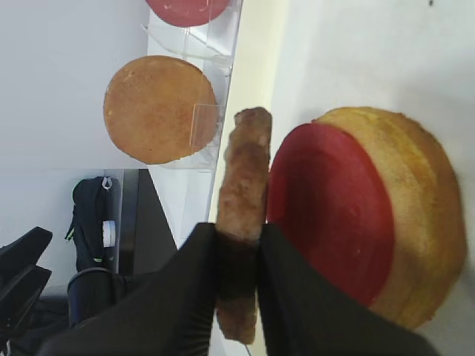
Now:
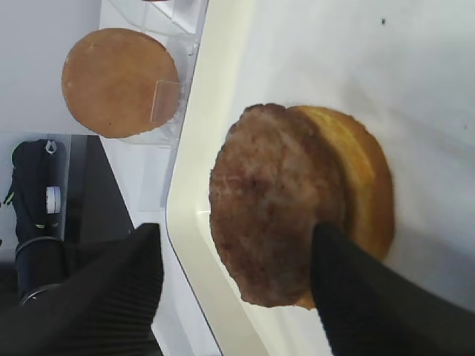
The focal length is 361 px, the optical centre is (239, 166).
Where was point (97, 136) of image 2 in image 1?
[147, 169]
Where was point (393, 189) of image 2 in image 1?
[460, 193]
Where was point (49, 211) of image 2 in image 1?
[105, 245]
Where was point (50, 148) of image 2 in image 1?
[106, 184]
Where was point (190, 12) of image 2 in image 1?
[226, 35]
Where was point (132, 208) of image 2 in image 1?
[176, 234]
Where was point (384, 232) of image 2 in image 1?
[453, 245]
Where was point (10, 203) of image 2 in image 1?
[71, 238]
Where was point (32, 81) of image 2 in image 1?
[87, 121]
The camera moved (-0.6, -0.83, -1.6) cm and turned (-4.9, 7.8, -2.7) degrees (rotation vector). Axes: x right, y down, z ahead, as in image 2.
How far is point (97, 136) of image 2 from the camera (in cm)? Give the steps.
In image 1: (147, 169)
Lens distortion: small
Corrected for the turn = (147, 169) rotated by (4.9, -7.8, 2.7) degrees = (93, 132)
Parallax in x = 93 − 97 = -4 px, too small to triangulate
Depth by eye ≈ 77.9 cm
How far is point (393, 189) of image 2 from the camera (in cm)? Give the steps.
In image 1: (460, 193)
Lens distortion: small
Corrected for the turn = (460, 193) rotated by (4.9, -7.8, 2.7) degrees = (396, 170)
Parallax in y = 170 − 189 = -19 px
Pixels from centre = 170 − 166 = 4 px
Depth = (focal length × move down − pixels from centre × move ahead) / parallax = (361 × (-0.83) − 4 × (-1.6)) / (-19) = (-299.63 − (-6.4)) / (-19) = -293.23 / (-19) = 15.4 cm
